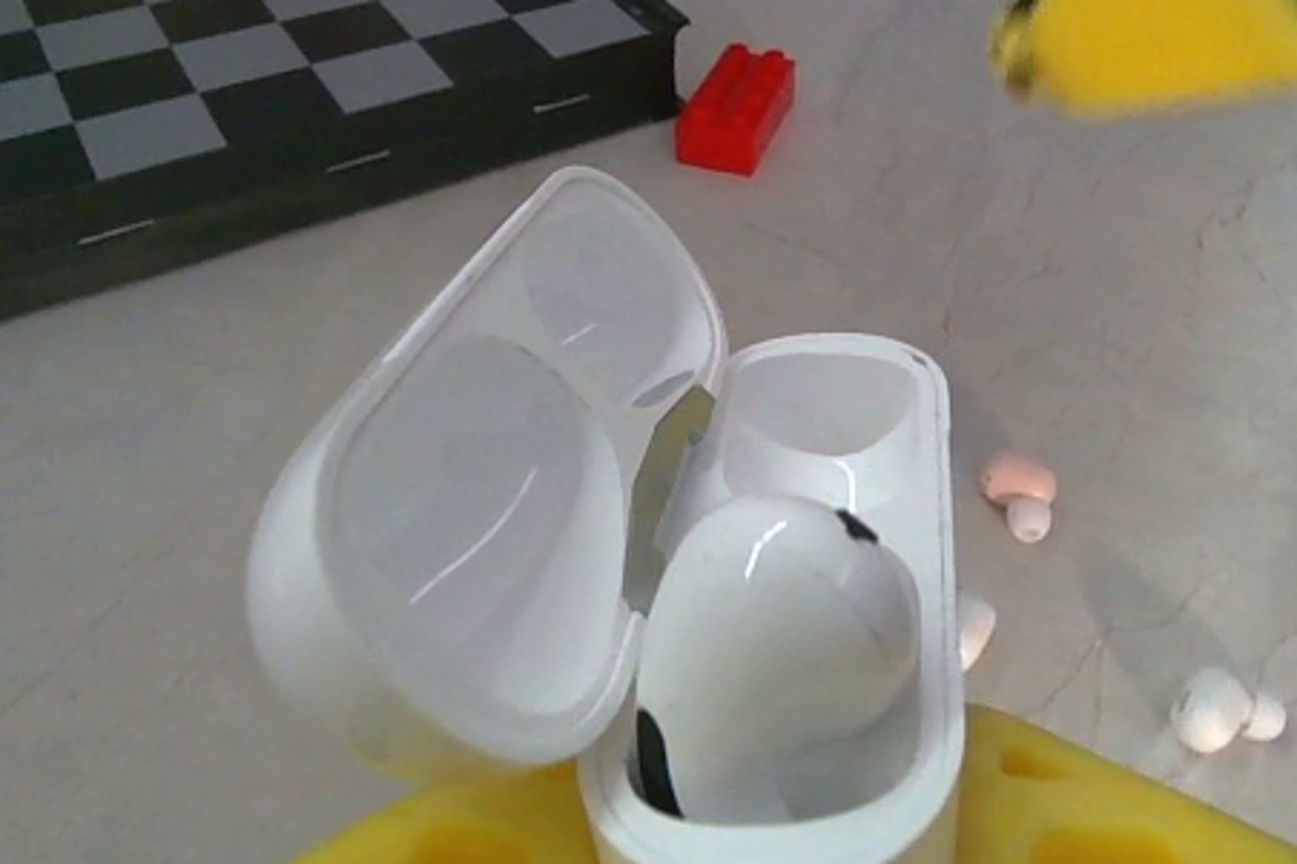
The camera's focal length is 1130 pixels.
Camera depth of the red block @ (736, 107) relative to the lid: farther.
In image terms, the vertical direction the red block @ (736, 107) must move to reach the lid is down.
